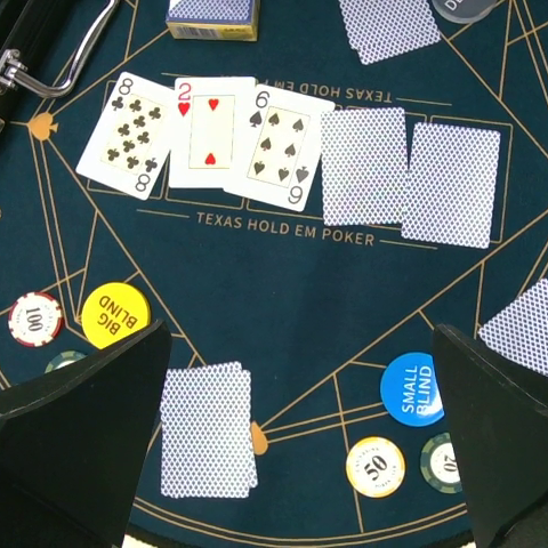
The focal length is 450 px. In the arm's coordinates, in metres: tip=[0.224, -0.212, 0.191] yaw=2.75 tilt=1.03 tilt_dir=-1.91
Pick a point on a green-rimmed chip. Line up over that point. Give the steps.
Green-rimmed chip: pixel (438, 467)
Going straight down, the gripper lands at: (330, 342)
Gap right in the image ≈ 0.074 m
Gap up in the image ≈ -0.085 m
Image right, in the arm's axes = (cos(yaw), sin(yaw)) = (cos(2.75), sin(2.75)) = (-0.924, 0.382)
Image up, in the arm's axes = (-sin(yaw), cos(yaw)) = (-0.382, -0.924)
Move = gap right × image right + gap up × image up = 0.074 × (-0.924, 0.382) + (-0.085) × (-0.382, -0.924) = (-0.036, 0.107) m
New position = tip + move = (0.224, -0.212) + (-0.036, 0.107) = (0.188, -0.105) m
Distance to move = √((-0.036)² + 0.107²) = 0.113 m
Already lined up (within 0.02 m)? 0.113 ≥ 0.02, so no
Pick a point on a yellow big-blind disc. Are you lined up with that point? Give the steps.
Yellow big-blind disc: pixel (117, 311)
Going straight down, the gripper lands at: (330, 342)
Gap right in the image ≈ -0.154 m
Gap up in the image ≈ 0.023 m
Image right, in the arm's axes = (cos(yaw), sin(yaw)) = (cos(2.75), sin(2.75)) = (-0.924, 0.382)
Image up, in the arm's axes = (-sin(yaw), cos(yaw)) = (-0.382, -0.924)
Move = gap right × image right + gap up × image up = -0.154 × (-0.924, 0.382) + 0.023 × (-0.382, -0.924) = (0.134, -0.080) m
New position = tip + move = (0.224, -0.212) + (0.134, -0.080) = (0.358, -0.292) m
Distance to move = √(0.134² + (-0.080)²) = 0.156 m
Lined up (within 0.02 m)? 0.156 ≥ 0.02, so no
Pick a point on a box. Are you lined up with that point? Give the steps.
Box: pixel (195, 19)
Going straight down, the gripper lands at: (330, 342)
Gap right in the image ≈ -0.096 m
Gap up in the image ≈ 0.235 m
Image right, in the arm's axes = (cos(yaw), sin(yaw)) = (cos(2.75), sin(2.75)) = (-0.924, 0.382)
Image up, in the arm's axes = (-sin(yaw), cos(yaw)) = (-0.382, -0.924)
Move = gap right × image right + gap up × image up = -0.096 × (-0.924, 0.382) + 0.235 × (-0.382, -0.924) = (-0.001, -0.254) m
New position = tip + move = (0.224, -0.212) + (-0.001, -0.254) = (0.223, -0.466) m
Distance to move = √((-0.001)² + (-0.254)²) = 0.254 m
Lined up (within 0.02 m)? 0.254 ≥ 0.02, so no
